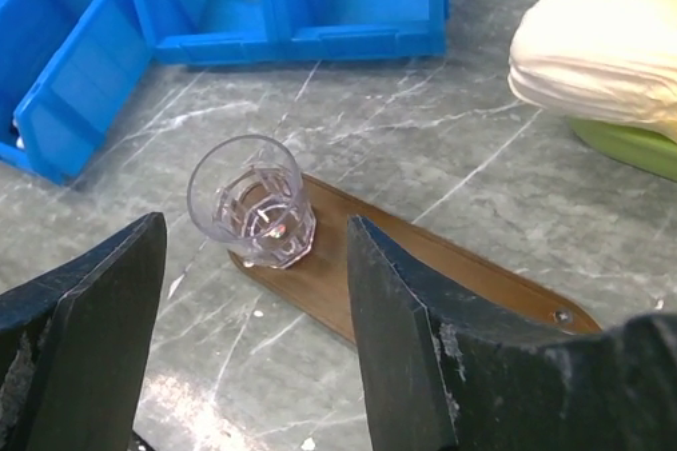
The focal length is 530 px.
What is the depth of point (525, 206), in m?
0.415
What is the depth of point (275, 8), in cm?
49.8
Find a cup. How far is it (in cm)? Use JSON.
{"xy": [249, 202], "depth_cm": 44.3}
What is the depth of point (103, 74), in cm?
57.1
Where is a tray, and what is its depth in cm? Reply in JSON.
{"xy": [313, 286], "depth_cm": 41.6}
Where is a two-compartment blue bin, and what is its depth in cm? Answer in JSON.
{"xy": [26, 36], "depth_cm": 62.8}
